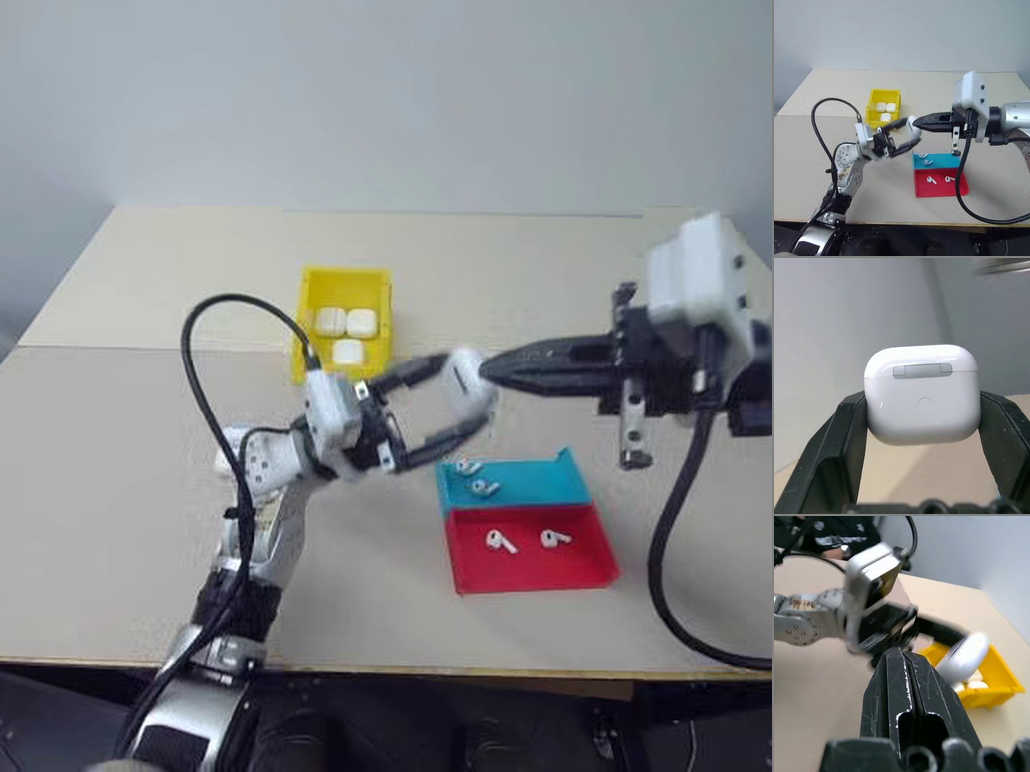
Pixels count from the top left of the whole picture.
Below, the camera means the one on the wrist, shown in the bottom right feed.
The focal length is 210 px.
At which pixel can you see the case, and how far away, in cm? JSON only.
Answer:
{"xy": [965, 657], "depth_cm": 13.9}

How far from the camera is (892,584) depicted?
0.199m

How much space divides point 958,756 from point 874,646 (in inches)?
6.04

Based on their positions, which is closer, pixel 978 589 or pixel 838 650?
pixel 838 650

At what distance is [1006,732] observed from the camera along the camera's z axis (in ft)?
1.329

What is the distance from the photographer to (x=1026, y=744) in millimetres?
47

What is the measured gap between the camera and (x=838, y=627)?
242 mm

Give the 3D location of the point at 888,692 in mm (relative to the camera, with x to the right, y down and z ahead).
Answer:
(-4, 14, 62)

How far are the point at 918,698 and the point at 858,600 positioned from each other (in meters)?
0.131

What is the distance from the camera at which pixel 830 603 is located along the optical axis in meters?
0.236

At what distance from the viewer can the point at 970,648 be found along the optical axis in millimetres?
144

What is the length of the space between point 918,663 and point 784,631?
0.229 m

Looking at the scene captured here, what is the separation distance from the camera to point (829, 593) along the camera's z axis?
24.6 cm

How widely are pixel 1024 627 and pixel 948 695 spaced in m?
0.743

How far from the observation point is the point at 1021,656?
632mm

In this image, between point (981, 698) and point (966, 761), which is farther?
point (981, 698)

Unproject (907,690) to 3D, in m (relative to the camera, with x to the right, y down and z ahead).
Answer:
(0.002, 0.014, 0.064)

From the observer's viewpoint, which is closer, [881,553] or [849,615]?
[881,553]
